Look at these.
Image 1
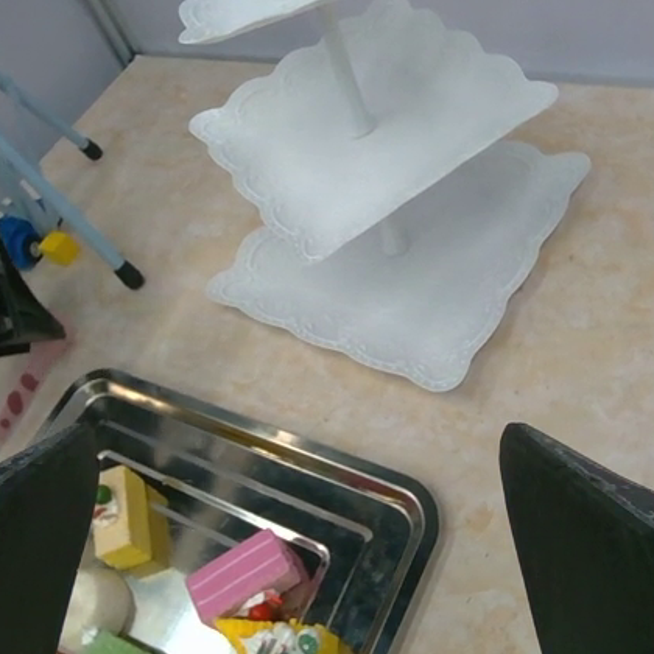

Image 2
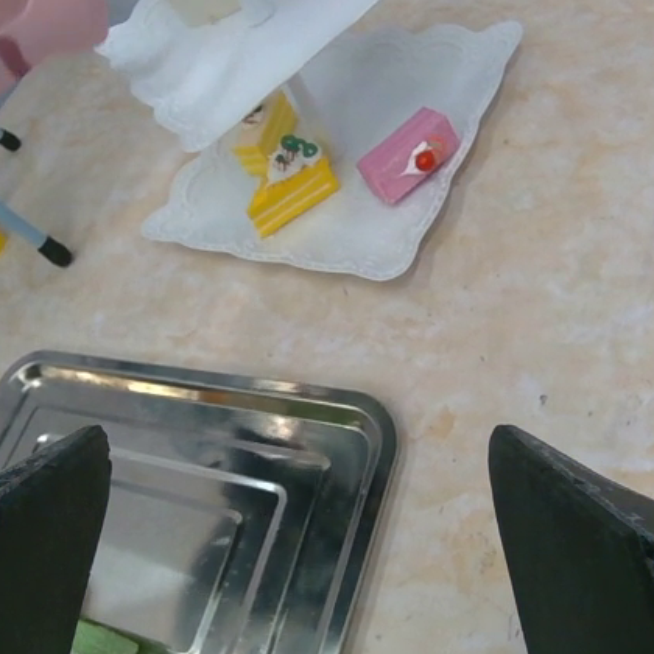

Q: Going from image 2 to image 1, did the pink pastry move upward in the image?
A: no
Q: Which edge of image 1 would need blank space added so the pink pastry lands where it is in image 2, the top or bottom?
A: bottom
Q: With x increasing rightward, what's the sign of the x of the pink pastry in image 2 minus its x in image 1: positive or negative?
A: positive
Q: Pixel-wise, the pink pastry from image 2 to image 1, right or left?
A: left
